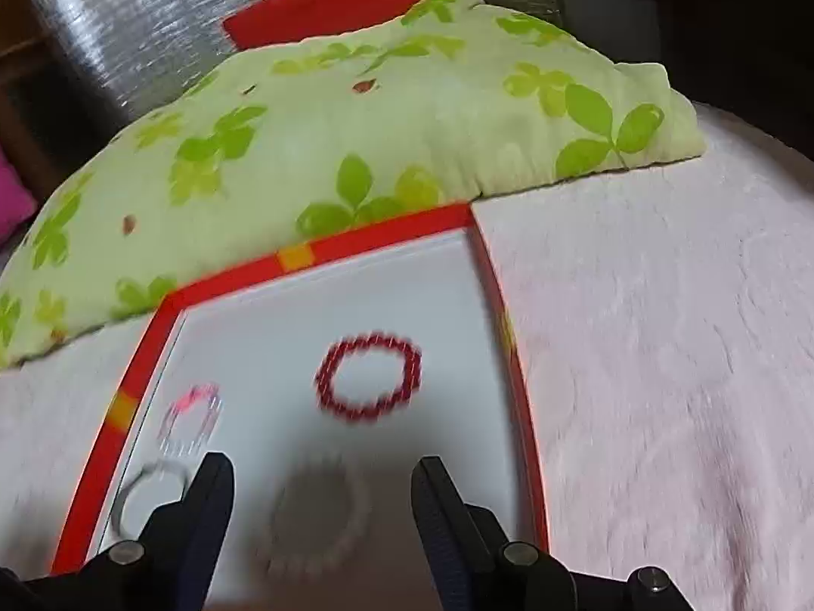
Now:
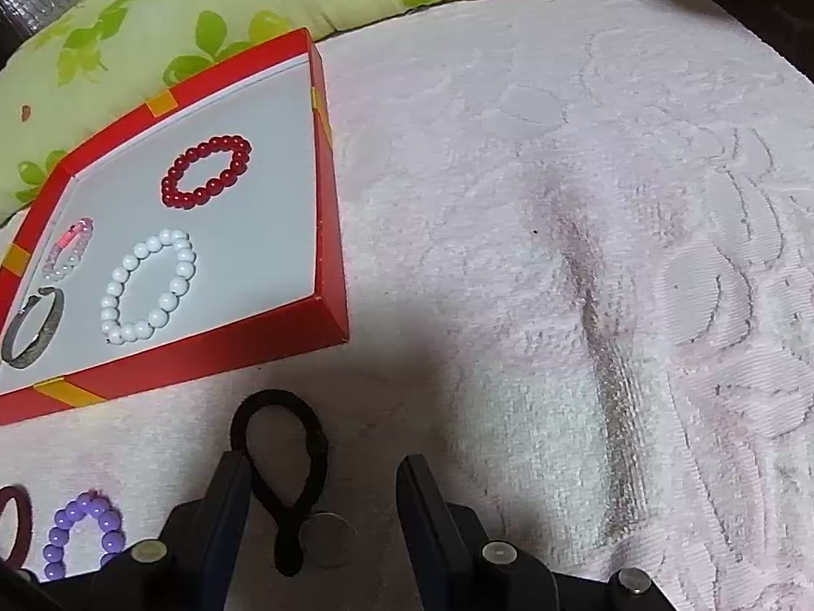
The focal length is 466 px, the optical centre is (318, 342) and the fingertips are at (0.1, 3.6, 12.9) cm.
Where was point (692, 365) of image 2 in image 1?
out of view
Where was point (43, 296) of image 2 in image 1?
[158, 472]
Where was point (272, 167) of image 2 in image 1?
[456, 397]
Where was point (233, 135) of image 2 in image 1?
[402, 338]
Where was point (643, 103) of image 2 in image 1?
[792, 341]
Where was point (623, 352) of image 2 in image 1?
out of view
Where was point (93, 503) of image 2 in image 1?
out of view
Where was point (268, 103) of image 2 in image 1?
[432, 296]
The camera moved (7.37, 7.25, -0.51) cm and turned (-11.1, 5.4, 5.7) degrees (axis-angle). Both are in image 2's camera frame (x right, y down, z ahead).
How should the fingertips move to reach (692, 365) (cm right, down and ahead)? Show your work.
In image 1: out of view, so can't triangulate
Depth by eye ≈ 12.0 cm
Right of the camera ≈ 12.7 cm
Down from the camera ≈ 0.8 cm
From the fingertips = (right, down, depth) − fingertips = (12.7, 0.8, 12.0) − (0.1, 3.6, 12.9) = (12.6, -2.8, -0.9) cm
Between the fingers? no
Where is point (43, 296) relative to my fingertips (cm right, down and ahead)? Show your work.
In image 1: (158, 472)
Lens distortion: too large to triangulate
Depth by eye ≈ 28.9 cm
Right of the camera ≈ -19.6 cm
Down from the camera ≈ -3.2 cm
From the fingertips = (right, down, depth) − fingertips = (-19.6, -3.2, 28.9) − (0.1, 3.6, 12.9) = (-19.7, -6.8, 16.0) cm
Between the fingers? no
